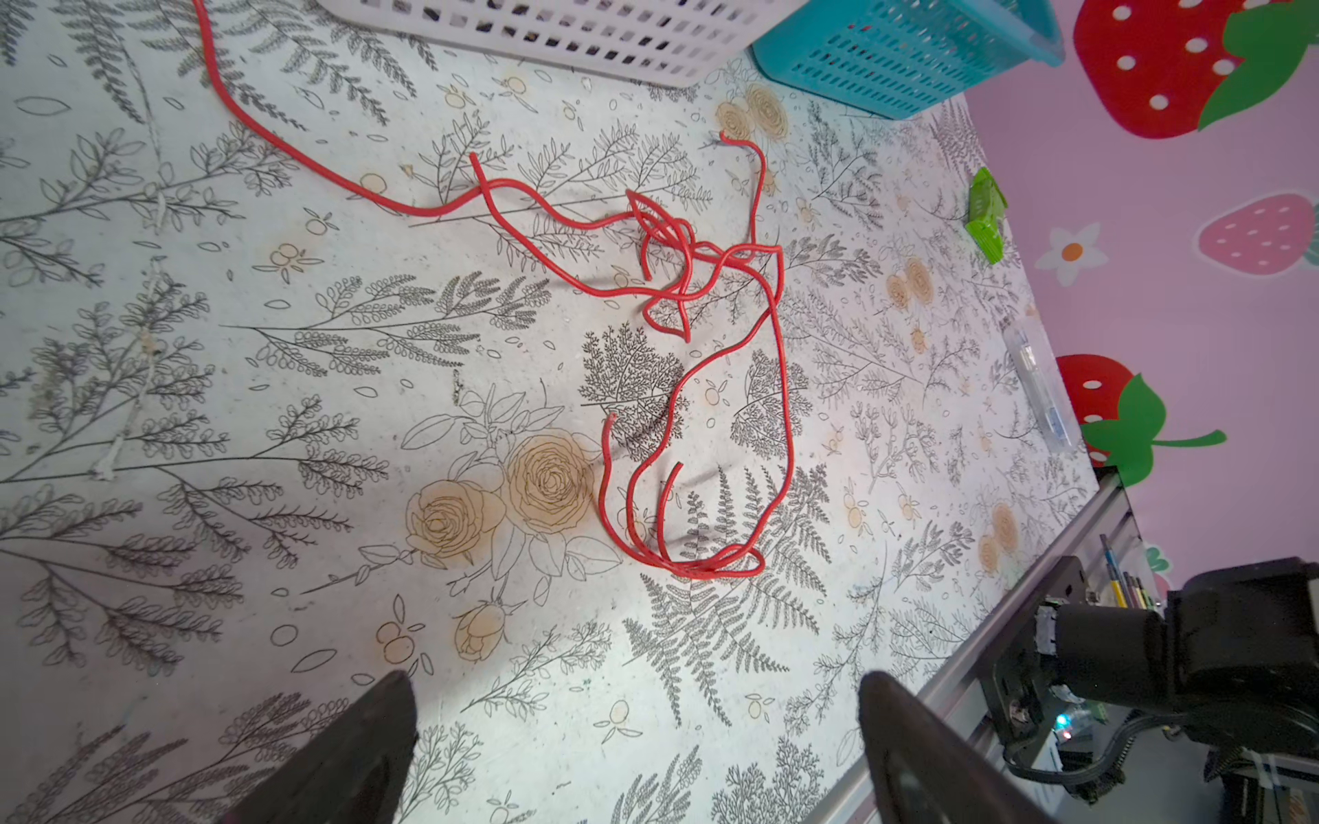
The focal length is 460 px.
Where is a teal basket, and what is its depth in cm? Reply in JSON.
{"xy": [907, 51], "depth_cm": 30.1}
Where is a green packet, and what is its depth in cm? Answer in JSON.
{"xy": [989, 215], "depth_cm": 43.5}
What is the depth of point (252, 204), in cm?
15.4
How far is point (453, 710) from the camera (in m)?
0.155
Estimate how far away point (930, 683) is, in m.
0.285
